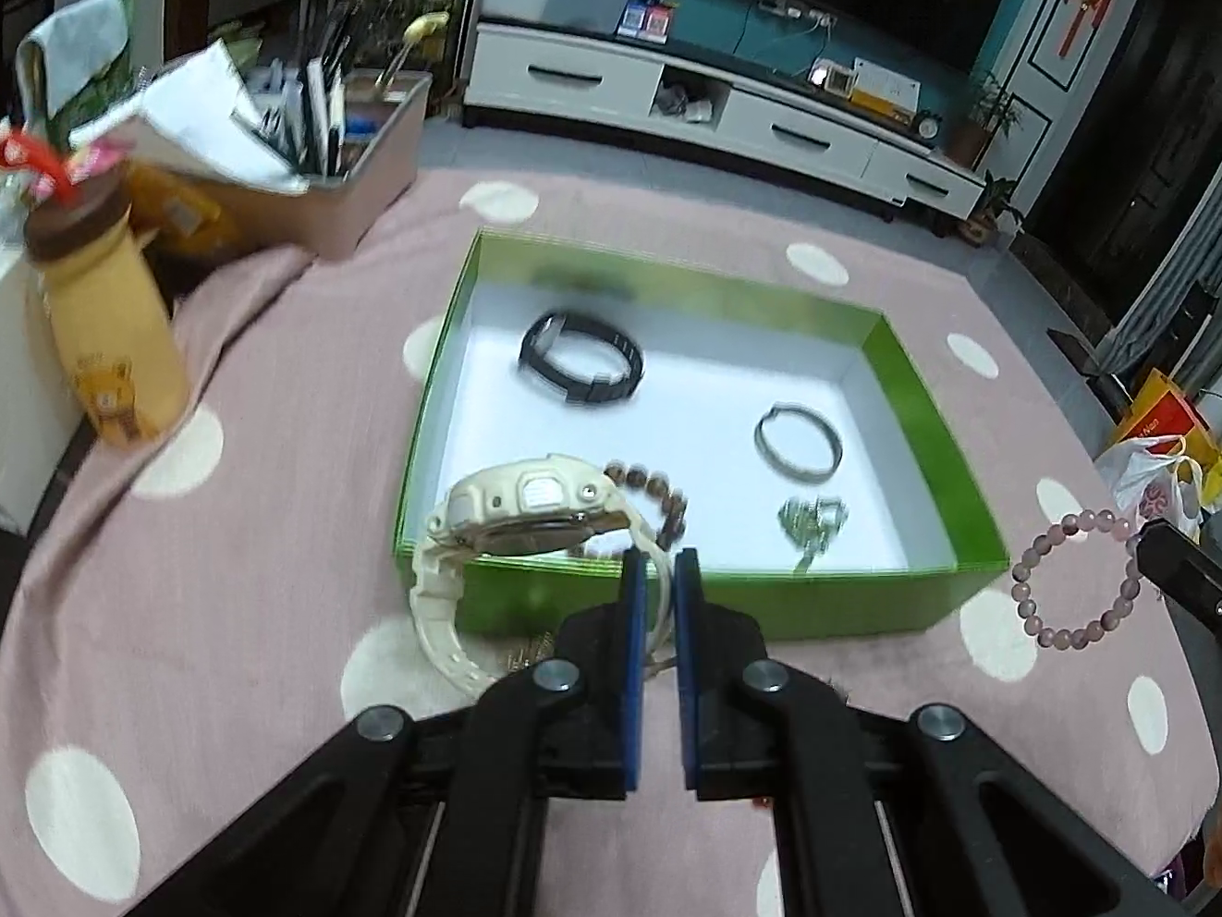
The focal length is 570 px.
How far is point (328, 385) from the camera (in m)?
0.287
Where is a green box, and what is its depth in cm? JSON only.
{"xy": [519, 599], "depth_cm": 19.7}
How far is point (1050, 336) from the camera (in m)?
1.929
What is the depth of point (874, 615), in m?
0.247
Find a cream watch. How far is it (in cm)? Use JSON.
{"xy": [530, 507], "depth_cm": 11.4}
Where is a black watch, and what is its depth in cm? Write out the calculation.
Position in the image: (602, 390)
Edges: (532, 325), (632, 392)
Span in pixels = sqrt((632 - 532)**2 + (392 - 325)**2) = 120 px
True span ~ 7.1 cm
Depth = focal length * true span / span in pixels = 570 * 7.1 / 120 = 33.7 cm
